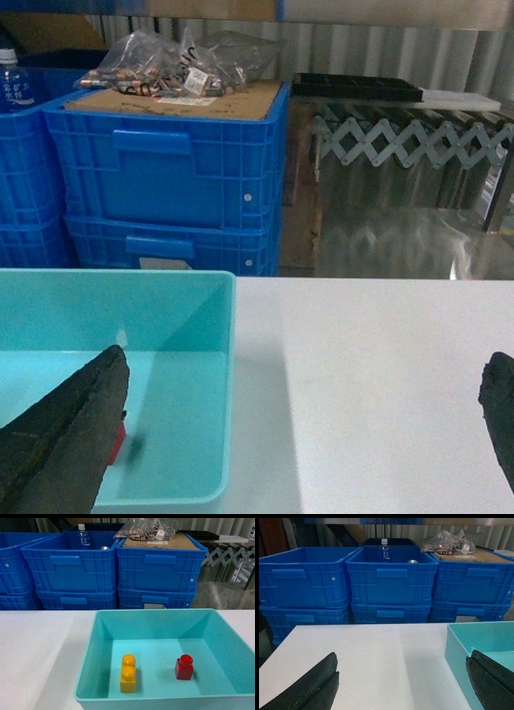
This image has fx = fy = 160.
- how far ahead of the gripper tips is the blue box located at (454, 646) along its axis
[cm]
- about 21.2 cm
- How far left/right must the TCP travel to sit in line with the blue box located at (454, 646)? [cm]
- right: 14.0 cm
